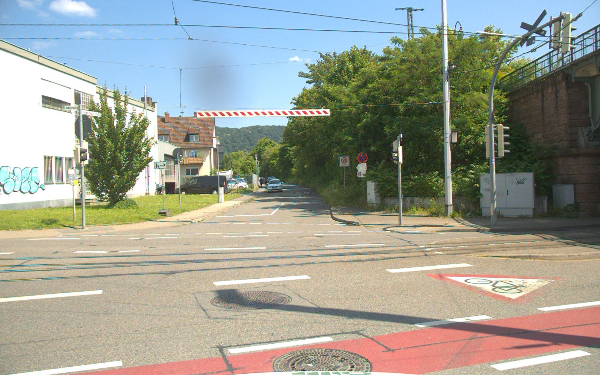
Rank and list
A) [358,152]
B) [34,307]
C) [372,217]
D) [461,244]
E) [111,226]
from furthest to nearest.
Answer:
1. [358,152]
2. [372,217]
3. [111,226]
4. [461,244]
5. [34,307]

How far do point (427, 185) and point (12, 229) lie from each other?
56.1 ft

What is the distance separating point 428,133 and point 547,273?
16950mm

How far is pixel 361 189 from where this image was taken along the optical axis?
28167 mm

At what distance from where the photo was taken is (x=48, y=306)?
6.31 metres

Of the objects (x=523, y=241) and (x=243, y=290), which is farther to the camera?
(x=523, y=241)

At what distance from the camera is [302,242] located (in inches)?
531

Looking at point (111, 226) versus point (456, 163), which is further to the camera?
point (456, 163)

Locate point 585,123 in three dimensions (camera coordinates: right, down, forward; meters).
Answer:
(11.58, -2.40, 20.84)

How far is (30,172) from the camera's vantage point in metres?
27.5

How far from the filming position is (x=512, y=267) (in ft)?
28.4

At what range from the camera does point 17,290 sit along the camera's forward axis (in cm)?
730

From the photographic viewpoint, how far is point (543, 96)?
2288 centimetres

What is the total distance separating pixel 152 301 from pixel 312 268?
300 centimetres

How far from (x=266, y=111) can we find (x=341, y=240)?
8211 mm

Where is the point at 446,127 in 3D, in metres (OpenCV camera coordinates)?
(5.99, -2.31, 21.36)

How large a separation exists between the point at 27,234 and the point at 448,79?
1855 centimetres

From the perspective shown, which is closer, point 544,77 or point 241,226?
point 241,226

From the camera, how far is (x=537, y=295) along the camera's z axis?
6733 mm

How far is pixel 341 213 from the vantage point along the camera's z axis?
23192 mm

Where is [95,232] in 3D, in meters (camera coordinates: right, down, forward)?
(-7.53, 1.65, 18.15)

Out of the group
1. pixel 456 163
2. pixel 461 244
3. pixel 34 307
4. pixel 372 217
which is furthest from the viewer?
pixel 456 163

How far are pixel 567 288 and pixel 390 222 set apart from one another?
1290 centimetres
